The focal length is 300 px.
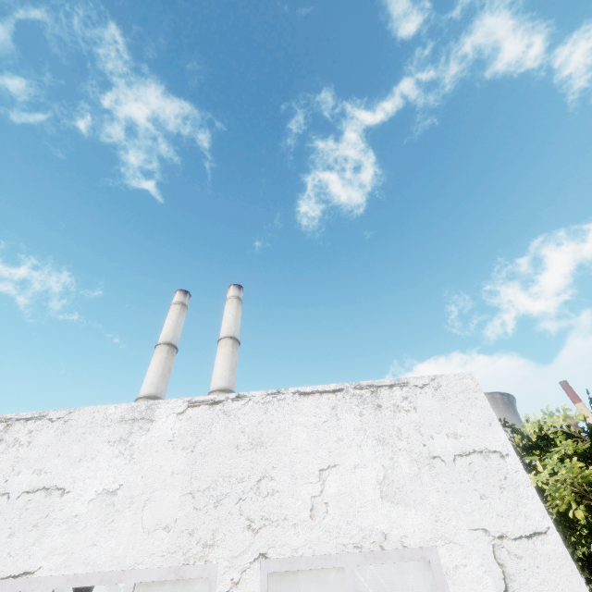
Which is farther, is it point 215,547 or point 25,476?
point 25,476

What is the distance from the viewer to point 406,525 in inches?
185

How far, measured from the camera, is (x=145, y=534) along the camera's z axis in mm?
4930

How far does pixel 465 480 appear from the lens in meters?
5.06

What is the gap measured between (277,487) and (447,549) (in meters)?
2.76

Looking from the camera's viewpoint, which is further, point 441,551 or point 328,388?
point 328,388

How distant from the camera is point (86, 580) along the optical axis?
461 cm

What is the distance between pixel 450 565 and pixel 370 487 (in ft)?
4.58

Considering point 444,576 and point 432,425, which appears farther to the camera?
point 432,425

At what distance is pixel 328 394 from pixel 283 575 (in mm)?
18634

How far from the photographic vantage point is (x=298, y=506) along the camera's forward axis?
5.01 meters

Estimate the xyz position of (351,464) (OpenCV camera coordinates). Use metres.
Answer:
(1.00, 3.07, 5.38)

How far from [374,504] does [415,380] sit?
2.55m

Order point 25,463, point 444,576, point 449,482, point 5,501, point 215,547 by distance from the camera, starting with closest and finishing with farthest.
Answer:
1. point 444,576
2. point 215,547
3. point 449,482
4. point 5,501
5. point 25,463

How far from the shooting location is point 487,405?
5895 millimetres

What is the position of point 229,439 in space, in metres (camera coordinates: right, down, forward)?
(-1.31, 2.85, 5.87)

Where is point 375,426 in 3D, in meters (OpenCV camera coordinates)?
(1.55, 2.57, 5.80)

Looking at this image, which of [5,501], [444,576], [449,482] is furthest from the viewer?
[5,501]

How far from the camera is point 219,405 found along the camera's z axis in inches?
252

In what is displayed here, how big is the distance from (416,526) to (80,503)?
5.82 m

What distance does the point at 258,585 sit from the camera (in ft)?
14.4

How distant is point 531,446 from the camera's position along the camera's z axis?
9.66 metres

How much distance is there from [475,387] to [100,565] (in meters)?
7.41
